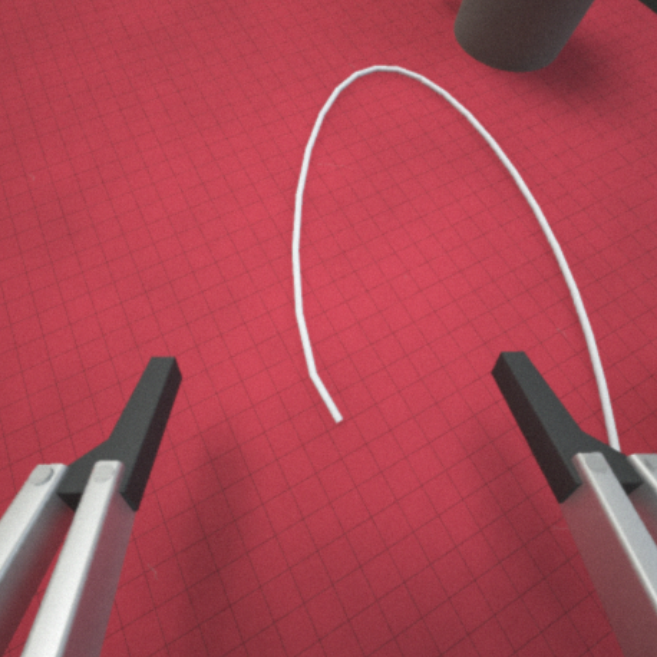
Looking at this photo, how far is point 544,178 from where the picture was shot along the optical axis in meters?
0.22

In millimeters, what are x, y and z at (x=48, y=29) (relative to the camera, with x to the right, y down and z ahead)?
(-196, -209, 226)

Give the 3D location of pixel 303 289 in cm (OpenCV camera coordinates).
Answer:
(-1.3, -2.1, 18.5)

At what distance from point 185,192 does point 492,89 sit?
0.21m

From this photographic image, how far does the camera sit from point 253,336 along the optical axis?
0.578 ft

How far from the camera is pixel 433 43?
247 millimetres

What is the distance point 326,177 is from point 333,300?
0.08m

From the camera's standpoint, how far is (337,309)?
18.4 cm

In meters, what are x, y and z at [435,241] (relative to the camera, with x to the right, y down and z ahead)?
(0.058, -0.049, 0.199)

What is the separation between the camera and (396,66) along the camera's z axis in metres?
0.24

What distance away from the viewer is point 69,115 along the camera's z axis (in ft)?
0.68

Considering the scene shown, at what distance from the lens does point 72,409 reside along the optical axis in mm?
160

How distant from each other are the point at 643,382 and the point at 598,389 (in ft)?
0.08

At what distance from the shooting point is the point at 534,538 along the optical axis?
161 millimetres

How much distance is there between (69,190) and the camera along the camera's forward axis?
0.19 metres
